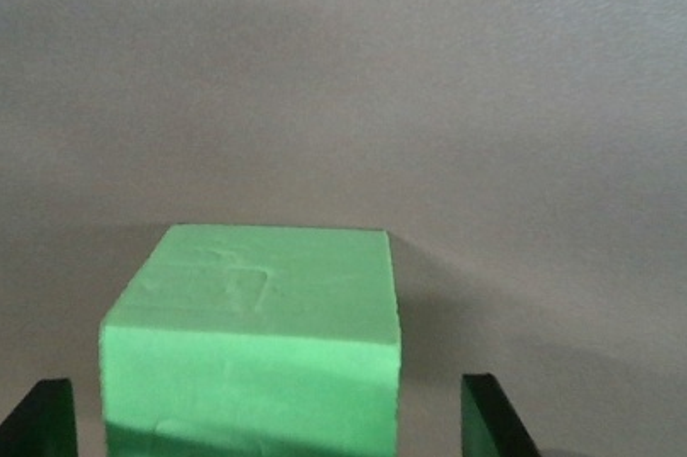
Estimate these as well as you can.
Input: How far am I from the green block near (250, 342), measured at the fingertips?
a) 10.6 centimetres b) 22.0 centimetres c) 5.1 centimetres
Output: c
